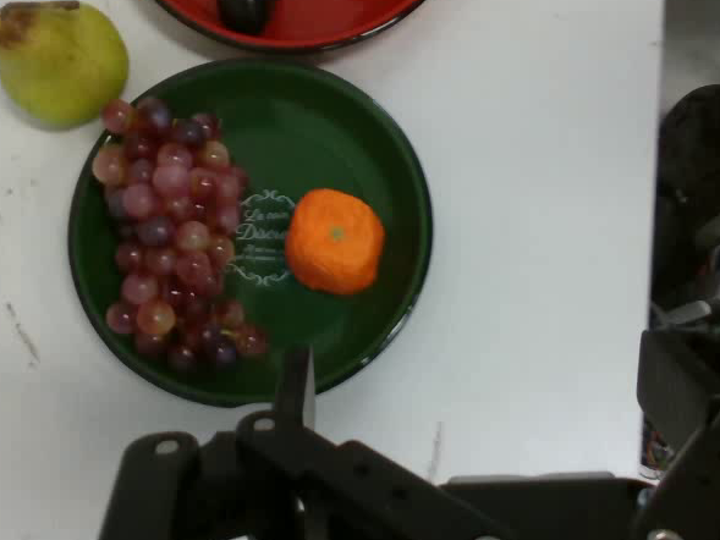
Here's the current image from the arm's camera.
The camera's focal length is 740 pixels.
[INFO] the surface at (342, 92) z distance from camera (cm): 45.5
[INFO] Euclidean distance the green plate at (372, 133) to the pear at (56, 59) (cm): 18.8
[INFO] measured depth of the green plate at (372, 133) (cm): 45.4
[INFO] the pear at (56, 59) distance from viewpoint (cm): 43.0
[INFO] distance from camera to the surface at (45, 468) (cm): 42.3
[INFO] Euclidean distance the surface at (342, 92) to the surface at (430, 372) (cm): 17.9
